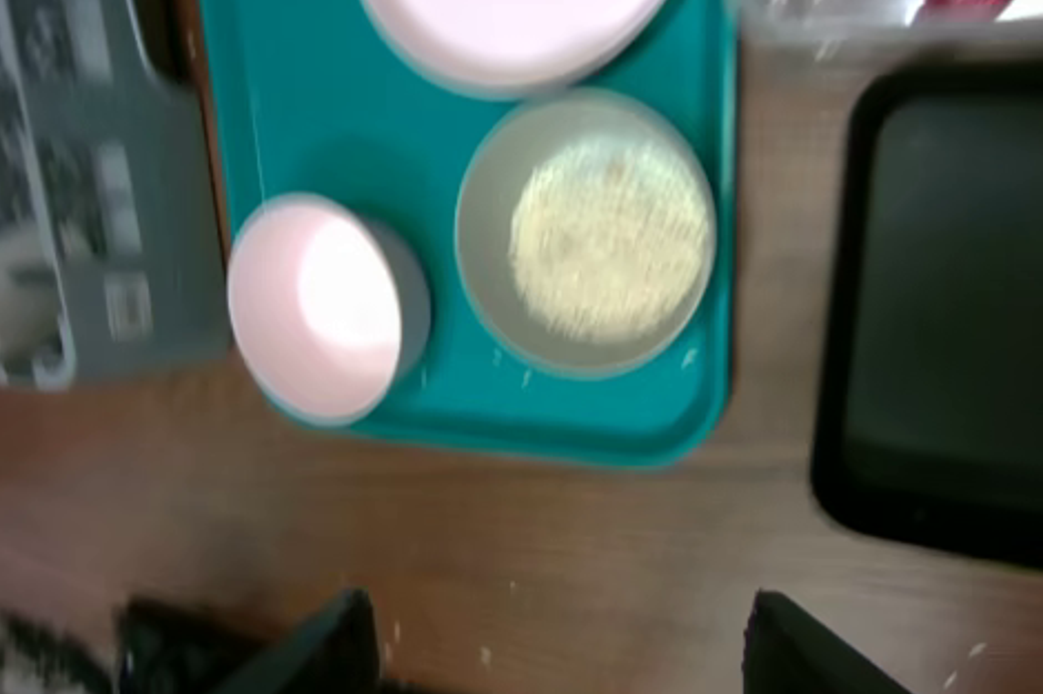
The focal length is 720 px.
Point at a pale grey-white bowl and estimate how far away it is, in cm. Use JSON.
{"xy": [591, 114], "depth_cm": 31.3}
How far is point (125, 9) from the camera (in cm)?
40.6
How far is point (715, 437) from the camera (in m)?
0.358
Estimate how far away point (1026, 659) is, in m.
0.320
